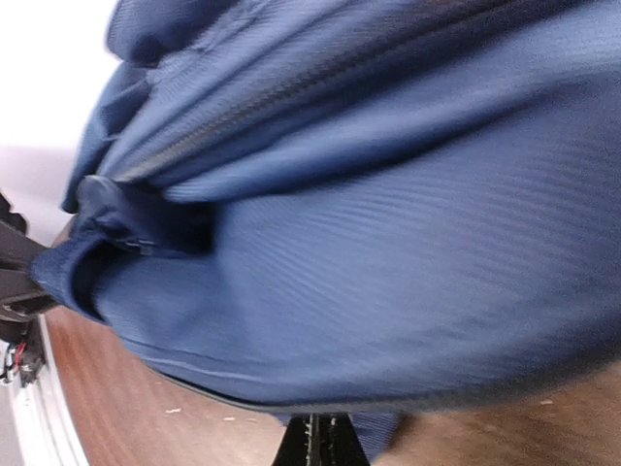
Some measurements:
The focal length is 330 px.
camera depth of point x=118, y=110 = 111 mm.
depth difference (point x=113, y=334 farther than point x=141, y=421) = 67 mm.
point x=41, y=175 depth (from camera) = 462 mm.
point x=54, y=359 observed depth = 297 mm.
